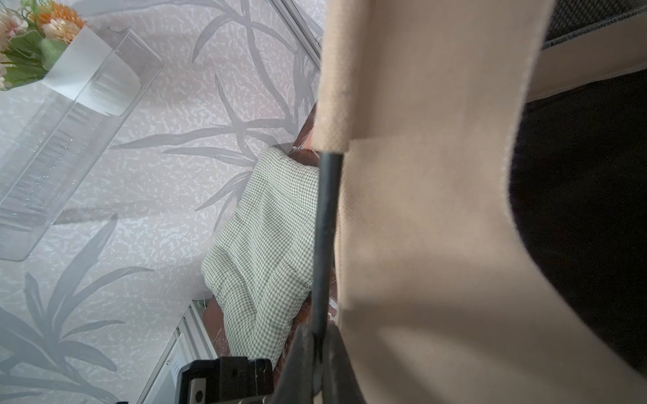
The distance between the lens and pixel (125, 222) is 48.2cm.
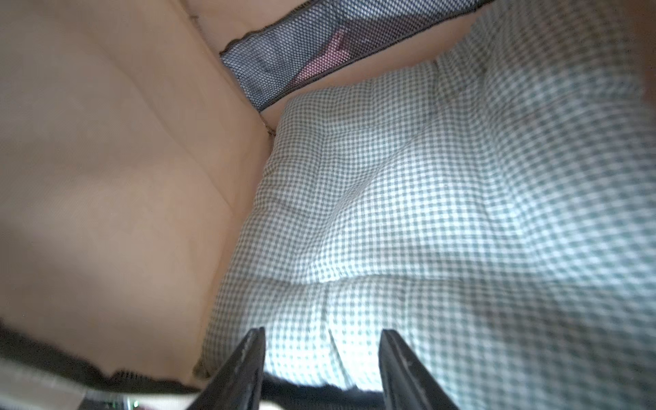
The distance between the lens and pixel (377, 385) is 20.8cm.
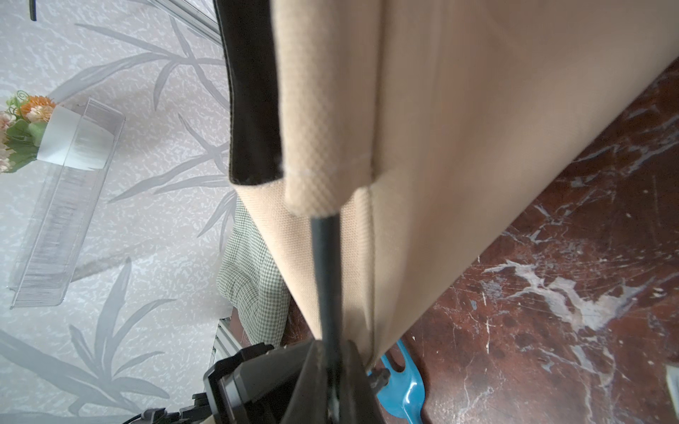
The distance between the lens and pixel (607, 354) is 17.4cm.
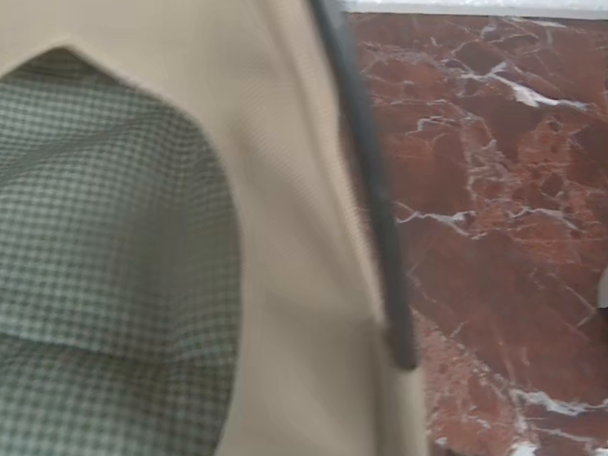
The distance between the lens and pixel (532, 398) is 37.2cm.
